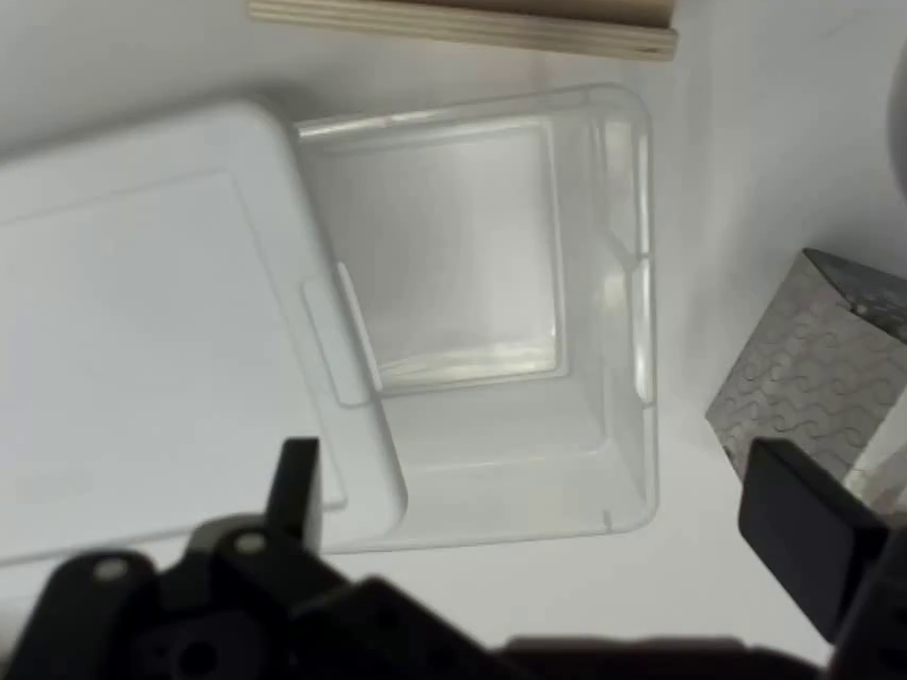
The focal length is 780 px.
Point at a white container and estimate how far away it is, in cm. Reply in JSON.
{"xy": [481, 198], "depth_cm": 42.0}
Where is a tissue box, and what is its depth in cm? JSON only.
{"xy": [884, 366], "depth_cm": 32.4}
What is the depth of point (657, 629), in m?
0.538
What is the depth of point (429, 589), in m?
0.545
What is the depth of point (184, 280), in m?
0.324
